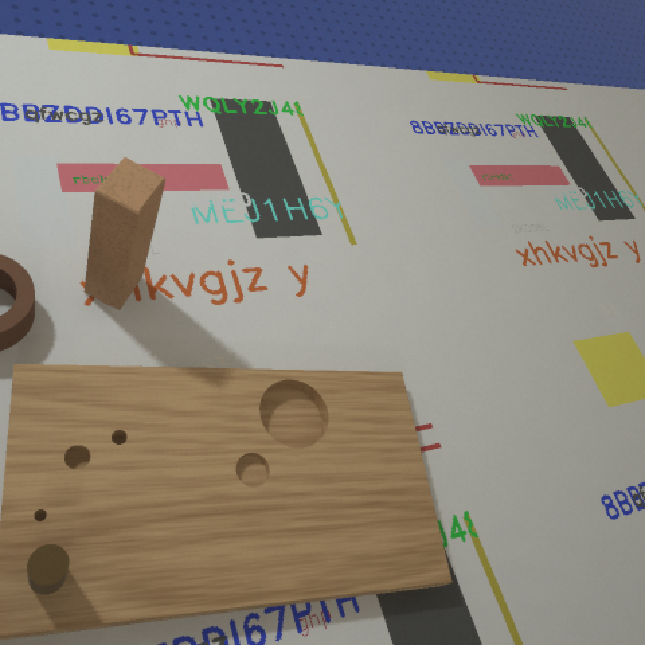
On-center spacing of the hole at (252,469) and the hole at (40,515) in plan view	10 centimeters
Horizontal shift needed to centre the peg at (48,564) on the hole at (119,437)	7 centimeters
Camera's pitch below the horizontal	52 deg
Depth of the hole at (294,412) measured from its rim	1 centimeter
